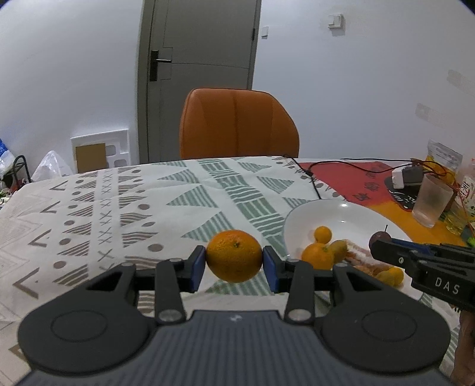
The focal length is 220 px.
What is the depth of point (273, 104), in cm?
80.4
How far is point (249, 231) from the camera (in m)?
0.299
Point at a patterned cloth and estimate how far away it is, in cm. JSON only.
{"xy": [66, 229], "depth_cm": 24.7}
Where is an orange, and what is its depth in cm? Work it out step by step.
Pixel: (233, 252)
Endpoints: (234, 230), (234, 282)
Apparent size = 282 − 230 = 52 px
True size ≈ 3.7 cm
Distance from the camera = focal length × true size / apparent size = 220 × 3.7 / 52 = 15.7 cm
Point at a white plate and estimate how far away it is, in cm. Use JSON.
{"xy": [352, 221], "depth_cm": 30.4}
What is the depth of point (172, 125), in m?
1.542
